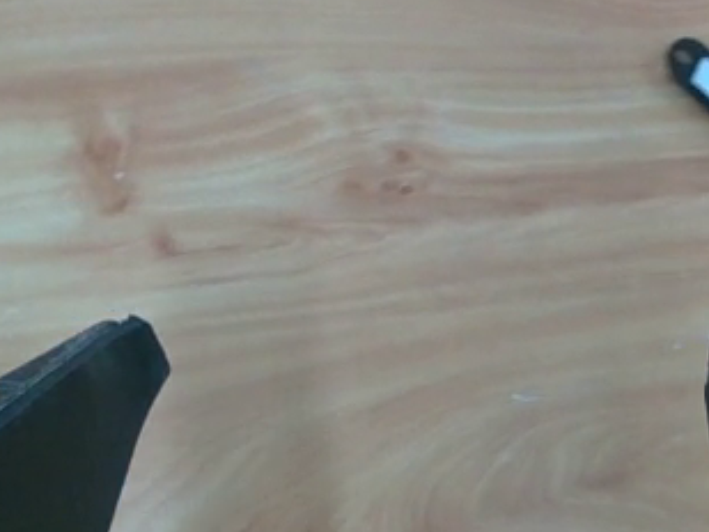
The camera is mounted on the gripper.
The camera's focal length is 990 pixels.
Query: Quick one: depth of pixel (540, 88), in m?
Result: 0.326m
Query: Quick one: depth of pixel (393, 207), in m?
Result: 0.312m
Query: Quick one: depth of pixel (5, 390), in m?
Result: 0.116m
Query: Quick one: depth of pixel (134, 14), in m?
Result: 0.324m
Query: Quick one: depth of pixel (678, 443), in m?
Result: 0.297m
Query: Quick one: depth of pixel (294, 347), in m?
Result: 0.298m
